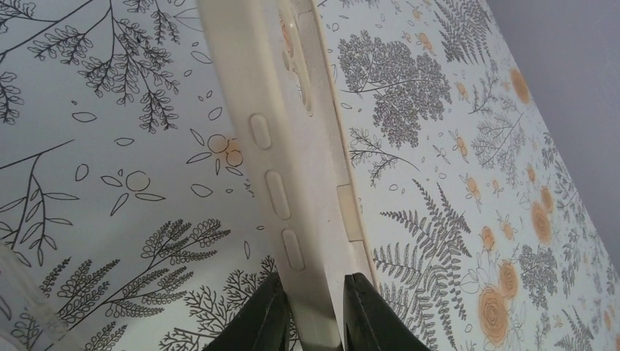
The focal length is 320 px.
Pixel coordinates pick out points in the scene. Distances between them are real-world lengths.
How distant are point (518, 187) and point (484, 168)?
62mm

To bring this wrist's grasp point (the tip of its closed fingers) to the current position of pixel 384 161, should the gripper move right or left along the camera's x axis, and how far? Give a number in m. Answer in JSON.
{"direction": "right", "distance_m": 0.046}

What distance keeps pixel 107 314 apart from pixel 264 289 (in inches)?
2.53

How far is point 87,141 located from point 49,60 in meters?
0.032

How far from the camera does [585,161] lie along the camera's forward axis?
441 millimetres

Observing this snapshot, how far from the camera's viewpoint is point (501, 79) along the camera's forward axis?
357 mm

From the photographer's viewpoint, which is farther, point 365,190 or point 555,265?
point 555,265

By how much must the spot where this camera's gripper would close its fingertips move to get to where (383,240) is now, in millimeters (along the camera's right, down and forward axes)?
(41, 5, 91)

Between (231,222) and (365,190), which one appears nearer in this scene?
(231,222)

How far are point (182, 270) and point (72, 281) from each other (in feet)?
0.111

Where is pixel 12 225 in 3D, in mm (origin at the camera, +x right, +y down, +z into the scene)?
(-92, 16, 96)

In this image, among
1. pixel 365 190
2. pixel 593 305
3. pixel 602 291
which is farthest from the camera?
pixel 602 291

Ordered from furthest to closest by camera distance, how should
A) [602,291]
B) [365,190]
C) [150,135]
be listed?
[602,291], [365,190], [150,135]

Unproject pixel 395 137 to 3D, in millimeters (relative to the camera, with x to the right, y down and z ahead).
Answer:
(58, -25, 217)

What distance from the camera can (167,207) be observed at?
4.83 inches

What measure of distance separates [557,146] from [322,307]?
51.2 cm

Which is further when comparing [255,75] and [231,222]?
[231,222]

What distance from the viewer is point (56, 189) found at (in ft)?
0.342

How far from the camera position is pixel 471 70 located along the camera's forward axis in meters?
0.317

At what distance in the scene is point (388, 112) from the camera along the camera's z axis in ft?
0.719

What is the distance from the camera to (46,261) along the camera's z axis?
98mm

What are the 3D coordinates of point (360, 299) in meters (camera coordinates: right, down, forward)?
(0.011, 0.028, 0.072)

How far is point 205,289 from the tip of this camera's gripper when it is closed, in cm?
5.3

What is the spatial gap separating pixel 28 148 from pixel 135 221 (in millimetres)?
40

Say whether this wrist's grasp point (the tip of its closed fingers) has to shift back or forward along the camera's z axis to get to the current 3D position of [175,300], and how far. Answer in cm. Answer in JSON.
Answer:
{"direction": "forward", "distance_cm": 2.1}

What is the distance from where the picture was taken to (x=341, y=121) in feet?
0.603

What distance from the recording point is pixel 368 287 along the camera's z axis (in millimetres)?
79
